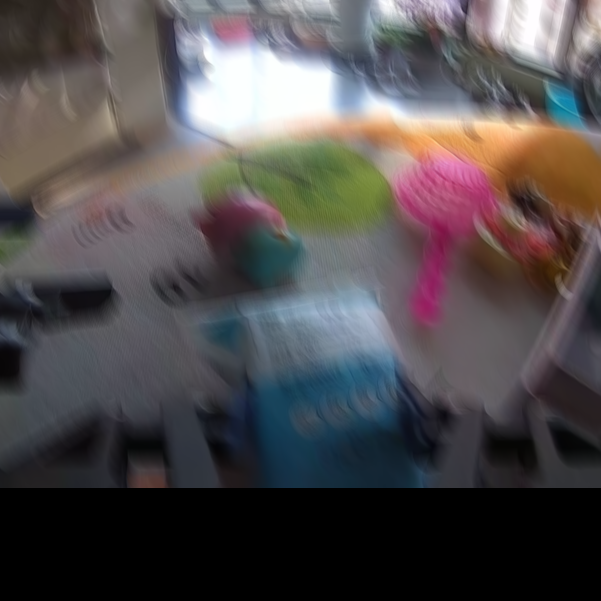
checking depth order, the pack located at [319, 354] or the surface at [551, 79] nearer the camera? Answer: I'd say the pack located at [319, 354].
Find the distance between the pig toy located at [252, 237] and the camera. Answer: I'd say 0.229 metres.
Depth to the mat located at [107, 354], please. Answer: Maybe 0.211 metres.
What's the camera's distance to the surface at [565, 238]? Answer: Approximately 0.242 metres.
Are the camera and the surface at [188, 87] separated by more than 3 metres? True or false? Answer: false
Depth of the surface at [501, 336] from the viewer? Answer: The surface at [501, 336] sits about 0.210 metres away.
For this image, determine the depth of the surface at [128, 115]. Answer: About 1.393 metres.
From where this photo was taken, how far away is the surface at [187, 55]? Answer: Its depth is about 2.261 metres.
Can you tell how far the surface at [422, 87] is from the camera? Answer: It's 2.059 metres away.
